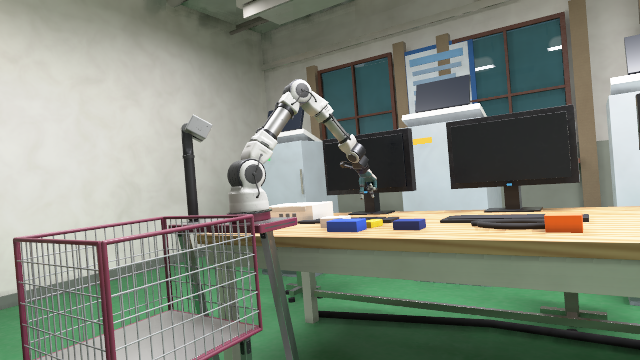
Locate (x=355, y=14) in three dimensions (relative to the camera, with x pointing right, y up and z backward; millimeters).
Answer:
(543, 2531, -6213)

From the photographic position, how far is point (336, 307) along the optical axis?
3111 millimetres

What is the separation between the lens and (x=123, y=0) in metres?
5.136

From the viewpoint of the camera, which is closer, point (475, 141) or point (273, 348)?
point (475, 141)

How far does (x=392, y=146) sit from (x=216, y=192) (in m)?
4.317

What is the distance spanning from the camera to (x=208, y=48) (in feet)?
20.500

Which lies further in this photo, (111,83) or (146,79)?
(146,79)

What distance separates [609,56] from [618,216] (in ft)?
12.515

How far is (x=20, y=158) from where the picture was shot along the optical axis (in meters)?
4.101

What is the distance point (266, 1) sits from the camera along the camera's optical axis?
483.5 cm

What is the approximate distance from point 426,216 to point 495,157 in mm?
462

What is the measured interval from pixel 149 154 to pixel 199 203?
3.374ft

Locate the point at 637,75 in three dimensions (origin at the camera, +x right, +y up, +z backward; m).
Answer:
(2.054, 0.676, -2.629)

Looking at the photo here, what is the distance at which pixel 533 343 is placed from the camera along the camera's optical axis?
222.9 cm

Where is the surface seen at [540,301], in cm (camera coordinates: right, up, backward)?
(156.1, -86.0, -287.5)

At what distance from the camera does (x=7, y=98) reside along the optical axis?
159.13 inches

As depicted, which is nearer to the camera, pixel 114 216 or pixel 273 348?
pixel 273 348

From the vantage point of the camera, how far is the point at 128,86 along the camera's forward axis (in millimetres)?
5117

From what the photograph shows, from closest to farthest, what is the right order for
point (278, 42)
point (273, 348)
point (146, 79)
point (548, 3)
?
point (273, 348), point (548, 3), point (146, 79), point (278, 42)

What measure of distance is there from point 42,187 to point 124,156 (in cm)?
98.1

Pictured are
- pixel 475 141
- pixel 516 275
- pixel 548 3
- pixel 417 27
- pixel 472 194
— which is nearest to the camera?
pixel 516 275

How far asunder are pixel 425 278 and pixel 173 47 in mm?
5360

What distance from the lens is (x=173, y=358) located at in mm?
1181
